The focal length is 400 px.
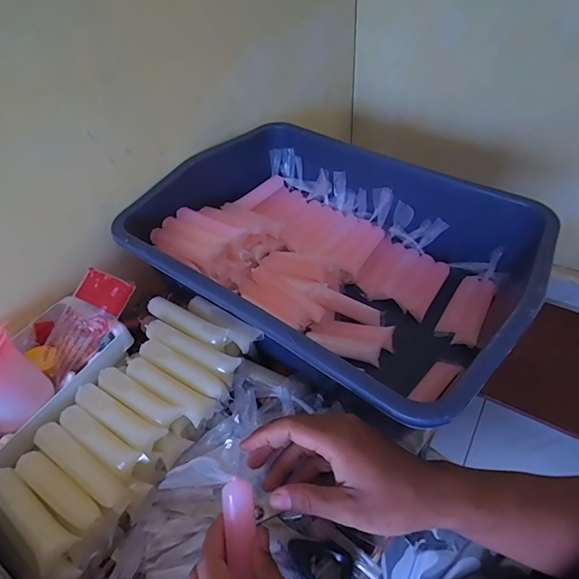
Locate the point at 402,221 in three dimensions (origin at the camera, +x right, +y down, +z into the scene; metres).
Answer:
(0.174, -0.105, 0.619)

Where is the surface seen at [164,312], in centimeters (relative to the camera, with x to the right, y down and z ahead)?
(-15.6, 2.9, 50.1)

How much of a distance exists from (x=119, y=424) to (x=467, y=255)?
1.660 ft

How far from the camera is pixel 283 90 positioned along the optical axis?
3.260 feet

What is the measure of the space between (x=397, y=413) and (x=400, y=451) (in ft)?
0.098

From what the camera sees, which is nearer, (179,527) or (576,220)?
(179,527)

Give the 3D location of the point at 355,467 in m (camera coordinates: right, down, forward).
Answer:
(0.050, 0.135, 0.304)

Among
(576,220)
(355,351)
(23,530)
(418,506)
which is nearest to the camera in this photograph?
(418,506)

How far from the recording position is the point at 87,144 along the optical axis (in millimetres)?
476

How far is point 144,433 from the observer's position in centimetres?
40.4

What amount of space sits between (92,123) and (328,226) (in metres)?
0.362

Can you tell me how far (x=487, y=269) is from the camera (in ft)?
1.891

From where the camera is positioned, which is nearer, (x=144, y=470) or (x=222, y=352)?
(x=144, y=470)

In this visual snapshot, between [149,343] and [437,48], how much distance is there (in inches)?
27.61

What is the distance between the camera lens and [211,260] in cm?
54.3

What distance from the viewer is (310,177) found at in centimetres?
68.7

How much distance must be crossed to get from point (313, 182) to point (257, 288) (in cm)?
23.3

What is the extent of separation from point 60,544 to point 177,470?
16.4 cm

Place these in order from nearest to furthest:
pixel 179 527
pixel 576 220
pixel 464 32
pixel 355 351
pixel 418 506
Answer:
pixel 418 506 → pixel 179 527 → pixel 355 351 → pixel 464 32 → pixel 576 220

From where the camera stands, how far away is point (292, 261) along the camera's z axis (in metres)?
0.594

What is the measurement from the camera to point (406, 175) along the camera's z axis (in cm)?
57.9

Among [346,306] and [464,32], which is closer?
[346,306]

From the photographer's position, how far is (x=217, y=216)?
60.8cm
